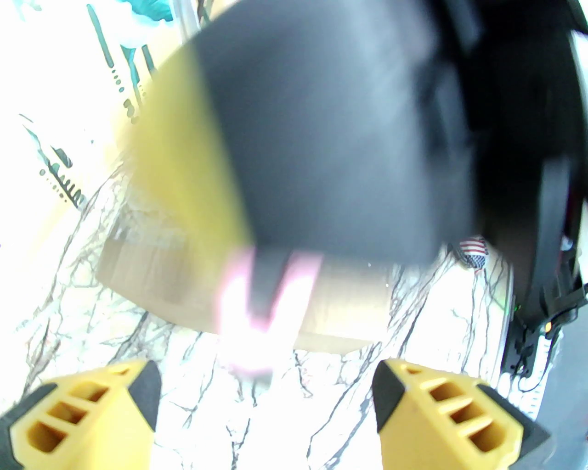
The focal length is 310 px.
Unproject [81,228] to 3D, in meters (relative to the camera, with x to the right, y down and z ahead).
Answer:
(-0.318, 0.005, 0.454)

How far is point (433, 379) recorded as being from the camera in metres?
0.069

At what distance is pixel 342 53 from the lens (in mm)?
35

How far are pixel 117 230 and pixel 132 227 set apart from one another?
0.61 inches

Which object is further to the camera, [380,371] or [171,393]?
[171,393]

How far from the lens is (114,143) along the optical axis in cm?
53.7

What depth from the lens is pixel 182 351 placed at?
0.345 meters

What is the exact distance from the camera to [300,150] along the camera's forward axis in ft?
0.137

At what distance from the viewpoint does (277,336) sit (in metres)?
0.087

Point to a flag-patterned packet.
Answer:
(473, 252)

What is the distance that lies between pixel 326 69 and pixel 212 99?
1.7 cm

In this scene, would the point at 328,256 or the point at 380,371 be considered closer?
the point at 328,256

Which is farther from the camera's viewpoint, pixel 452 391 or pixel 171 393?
pixel 171 393

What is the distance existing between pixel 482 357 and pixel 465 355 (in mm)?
31

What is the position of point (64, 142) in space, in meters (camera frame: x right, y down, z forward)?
(-0.346, -0.143, 0.421)

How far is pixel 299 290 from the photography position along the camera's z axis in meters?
0.087

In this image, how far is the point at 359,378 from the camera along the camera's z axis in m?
0.312

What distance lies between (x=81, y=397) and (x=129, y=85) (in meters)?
0.589
